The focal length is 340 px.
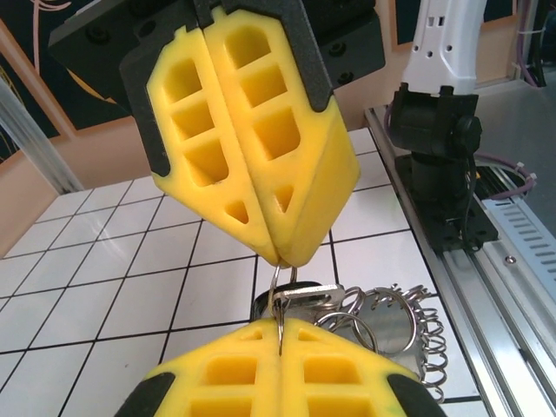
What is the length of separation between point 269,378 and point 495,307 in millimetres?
337

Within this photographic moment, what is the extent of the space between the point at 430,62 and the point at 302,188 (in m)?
0.338

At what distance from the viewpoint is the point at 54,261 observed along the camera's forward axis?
0.574 m

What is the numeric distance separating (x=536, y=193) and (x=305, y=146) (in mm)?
459

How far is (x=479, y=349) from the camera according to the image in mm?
295

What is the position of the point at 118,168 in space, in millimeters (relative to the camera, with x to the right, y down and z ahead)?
(-377, -101, 817)

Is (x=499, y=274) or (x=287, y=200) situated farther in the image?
(x=499, y=274)

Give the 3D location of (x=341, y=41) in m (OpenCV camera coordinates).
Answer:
(0.024, -0.062, 0.124)

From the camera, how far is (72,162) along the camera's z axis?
2.682 ft

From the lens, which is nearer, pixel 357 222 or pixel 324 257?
pixel 324 257

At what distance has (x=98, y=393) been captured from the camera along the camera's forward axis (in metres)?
0.358

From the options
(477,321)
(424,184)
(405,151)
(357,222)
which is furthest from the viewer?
(405,151)

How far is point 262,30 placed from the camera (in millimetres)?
83

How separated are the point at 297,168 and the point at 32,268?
0.658m

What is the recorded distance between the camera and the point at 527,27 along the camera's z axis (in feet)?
1.941

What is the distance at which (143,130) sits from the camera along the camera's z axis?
0.090 meters

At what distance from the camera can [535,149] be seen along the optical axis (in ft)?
1.566

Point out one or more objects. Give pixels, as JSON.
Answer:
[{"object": "thin metal ring", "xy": [275, 282]}]
